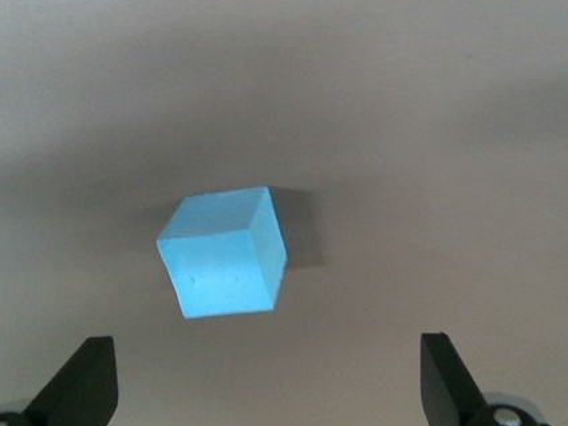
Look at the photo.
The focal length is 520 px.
Which way to the blue block from the tool tip, left or right?
[1] right
[2] left
Answer: 2
How far does the blue block lie from the point of view of this shot?
[1] 7 centimeters
[2] 30 centimeters
[3] 3 centimeters
[4] 14 centimeters
Answer: 2
